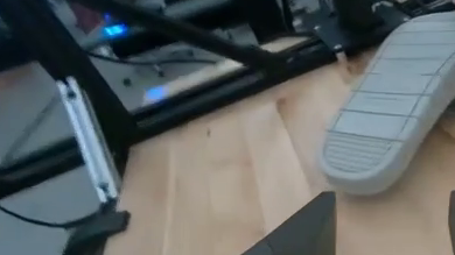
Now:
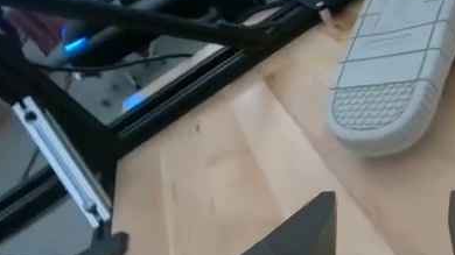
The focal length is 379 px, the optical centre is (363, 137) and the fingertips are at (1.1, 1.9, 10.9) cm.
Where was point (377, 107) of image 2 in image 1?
[359, 154]
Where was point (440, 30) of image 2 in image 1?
[423, 102]
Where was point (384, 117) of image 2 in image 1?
[363, 164]
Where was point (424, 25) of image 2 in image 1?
[412, 94]
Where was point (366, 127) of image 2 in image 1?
[348, 169]
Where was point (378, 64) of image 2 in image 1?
[369, 119]
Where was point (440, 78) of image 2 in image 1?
[416, 141]
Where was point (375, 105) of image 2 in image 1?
[358, 152]
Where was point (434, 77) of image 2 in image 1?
[410, 140]
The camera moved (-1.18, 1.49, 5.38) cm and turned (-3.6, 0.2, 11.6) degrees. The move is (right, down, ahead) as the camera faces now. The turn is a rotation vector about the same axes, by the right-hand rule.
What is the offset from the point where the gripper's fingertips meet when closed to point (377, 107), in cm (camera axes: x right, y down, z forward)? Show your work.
Same point in image 1: (359, 154)
Lens distortion: small
Corrected for the turn = (359, 154) rotated by (3.6, -0.2, -11.6) degrees = (359, 131)
Shift in y = 131 - 107 = 24 px
Pixels from centre = 131 - 137 = -6 px
Depth = (focal length × move down - pixels from centre × move ahead) / shift = (379 × 1.49 - (-6) × 5.38) / 24 = (564.71 - (-32.28)) / 24 = 596.99 / 24 = 24.9 cm
Right of the camera = (x - centre x) × depth / focal length = (377 - 363) × 24.9 / 379 = 0.9 cm
Down from the camera = (y - centre y) × depth / focal length = (107 - 137) × 24.9 / 379 = -2.0 cm
Offset = (right, down, depth) - fingertips = (0.9, -2.0, 24.9) - (1.1, 1.9, 10.9) = (-0.2, -3.9, 14.0) cm
If I closed now, would that point be between the fingertips? no
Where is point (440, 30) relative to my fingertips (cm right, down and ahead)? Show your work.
Same point in image 1: (423, 102)
Lens distortion: small
Corrected for the turn = (423, 102) rotated by (3.6, -0.2, -11.6) degrees = (411, 67)
Shift in y = 67 - 30 = 37 px
Pixels from centre = 67 - 137 = -70 px
Depth = (focal length × move down - pixels from centre × move ahead) / shift = (379 × 1.49 - (-70) × 5.38) / 37 = (564.71 - (-376.6)) / 37 = 941.31 / 37 = 25.4 cm
Right of the camera = (x - centre x) × depth / focal length = (440 - 363) × 25.4 / 379 = 5.2 cm
Down from the camera = (y - centre y) × depth / focal length = (30 - 137) × 25.4 / 379 = -7.2 cm
Offset = (right, down, depth) - fingertips = (5.2, -7.2, 25.4) - (1.1, 1.9, 10.9) = (4.1, -9.1, 14.5) cm
If I closed now, would that point be between the fingertips? no
